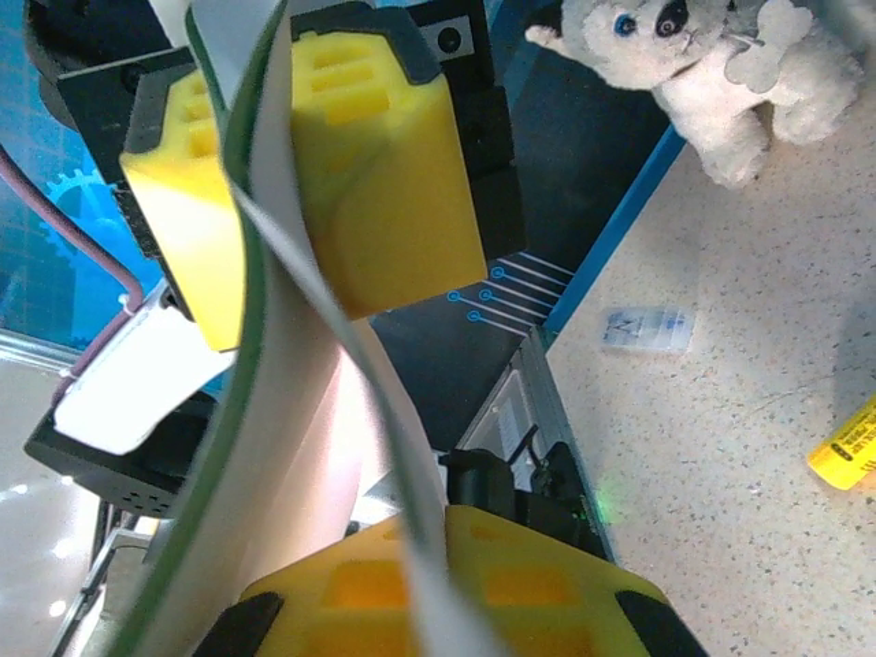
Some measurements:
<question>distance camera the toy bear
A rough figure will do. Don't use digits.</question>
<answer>Thirty-six centimetres.</answer>
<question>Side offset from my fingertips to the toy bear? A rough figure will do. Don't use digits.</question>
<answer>Right by nineteen centimetres.</answer>
